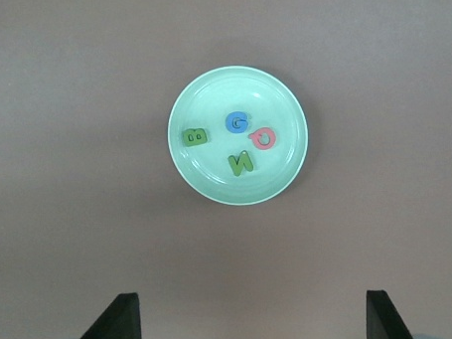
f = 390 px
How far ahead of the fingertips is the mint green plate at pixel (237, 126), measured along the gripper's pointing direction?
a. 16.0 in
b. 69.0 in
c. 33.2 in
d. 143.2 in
a
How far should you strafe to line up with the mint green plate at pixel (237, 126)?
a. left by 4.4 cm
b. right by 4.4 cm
a
